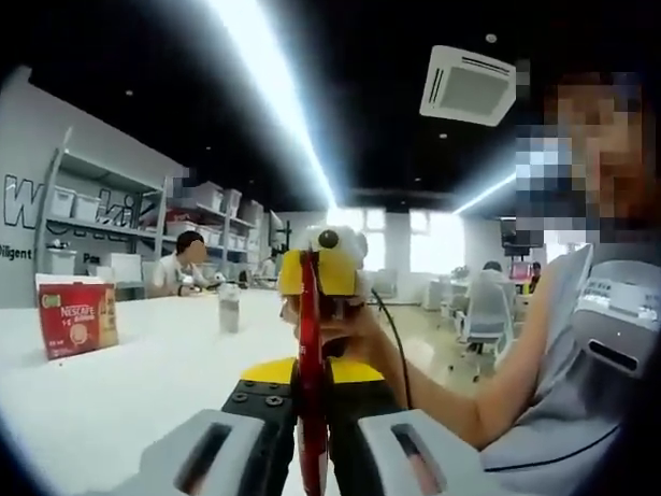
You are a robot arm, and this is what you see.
**Question:** In this picture, how far from the camera is the thin red coffee pouch @ column 310, row 391? No need to be exact.
**Answer:** The camera is 0.1 m from the thin red coffee pouch @ column 310, row 391.

**Question:** Tell me the distance between the point at column 256, row 127 and the point at column 496, row 322. No need to be exact.
**Answer:** roughly 3.3 m

**Question:** Estimate the camera's range to the white tabletop @ column 144, row 380. No need to be exact.
**Answer:** Looks like 0.3 m.

**Question:** Q: distance between the thin red coffee pouch @ column 310, row 391 and the white tabletop @ column 144, row 380? No need to be exact.
**Answer:** Roughly 0.4 m.

**Question:** From this vantage point, how far off is the point at column 356, row 80? No need to be exact.
**Answer:** The camera is 1.7 m from the point at column 356, row 80.

**Question:** Where along the depth axis is the point at column 256, row 127, counting from the camera? No need to be exact.
**Answer:** The camera is 2.5 m from the point at column 256, row 127.

**Question:** I need to know which is nearer the camera, the point at column 288, row 229 or the point at column 492, row 230.
**Answer:** It's the point at column 288, row 229.

